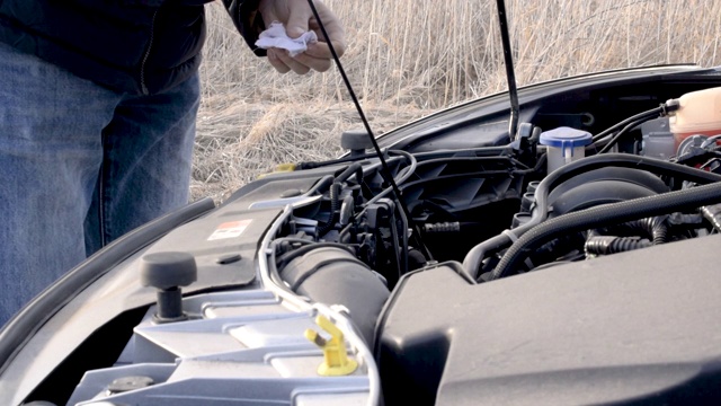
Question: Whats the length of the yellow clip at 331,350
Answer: 0.07 meters

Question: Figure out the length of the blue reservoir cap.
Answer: 0.08 meters

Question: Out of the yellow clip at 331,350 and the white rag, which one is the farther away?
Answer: the white rag

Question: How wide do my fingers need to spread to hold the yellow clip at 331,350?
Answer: 0.04 meters

